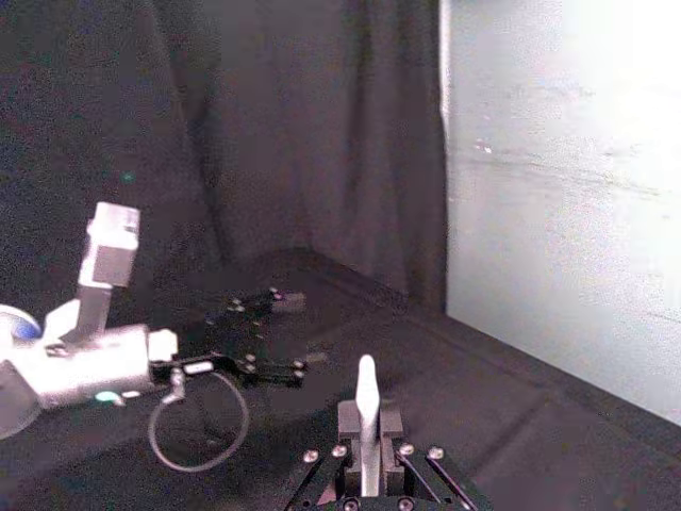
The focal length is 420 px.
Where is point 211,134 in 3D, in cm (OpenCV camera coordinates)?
(-23.8, -22.5, 77.4)

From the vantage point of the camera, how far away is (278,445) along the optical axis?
42.2cm

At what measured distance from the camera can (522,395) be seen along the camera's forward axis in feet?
1.47

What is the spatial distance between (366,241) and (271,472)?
63.1 cm

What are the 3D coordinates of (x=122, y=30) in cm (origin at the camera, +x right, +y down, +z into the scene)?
(-33.8, -35.2, 64.7)

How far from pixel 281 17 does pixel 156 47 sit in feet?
0.73

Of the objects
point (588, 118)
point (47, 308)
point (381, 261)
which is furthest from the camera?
point (381, 261)

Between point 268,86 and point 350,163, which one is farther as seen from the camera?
point 350,163

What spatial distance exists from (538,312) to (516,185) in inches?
10.22

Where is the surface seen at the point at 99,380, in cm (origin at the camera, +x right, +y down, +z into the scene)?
(-19.7, 10.2, 34.1)

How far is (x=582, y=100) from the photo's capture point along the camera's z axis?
2.172ft

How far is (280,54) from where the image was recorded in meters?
0.77

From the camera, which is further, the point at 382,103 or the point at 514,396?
the point at 382,103

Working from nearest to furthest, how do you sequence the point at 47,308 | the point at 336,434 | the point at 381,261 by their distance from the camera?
the point at 336,434
the point at 47,308
the point at 381,261

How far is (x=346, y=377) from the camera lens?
507 mm

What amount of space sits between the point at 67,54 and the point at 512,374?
766mm

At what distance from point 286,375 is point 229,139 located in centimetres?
56.1

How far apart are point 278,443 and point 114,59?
624 millimetres

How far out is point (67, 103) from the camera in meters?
0.65

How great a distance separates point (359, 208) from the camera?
932 mm

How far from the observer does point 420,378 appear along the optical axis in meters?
0.49

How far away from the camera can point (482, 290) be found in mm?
942

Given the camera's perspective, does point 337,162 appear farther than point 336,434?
Yes
